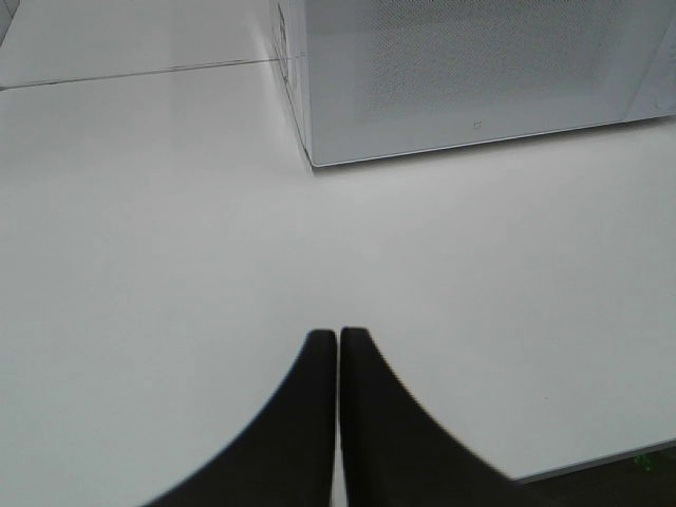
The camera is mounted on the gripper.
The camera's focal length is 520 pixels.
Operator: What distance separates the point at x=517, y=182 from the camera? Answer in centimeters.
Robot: 51.2 centimeters
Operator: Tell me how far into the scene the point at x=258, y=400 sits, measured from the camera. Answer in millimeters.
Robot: 364 millimeters
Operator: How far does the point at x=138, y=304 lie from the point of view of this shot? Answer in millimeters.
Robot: 421 millimeters
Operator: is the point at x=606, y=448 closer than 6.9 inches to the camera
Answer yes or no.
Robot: no
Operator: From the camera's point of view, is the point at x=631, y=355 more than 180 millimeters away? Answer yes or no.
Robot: yes
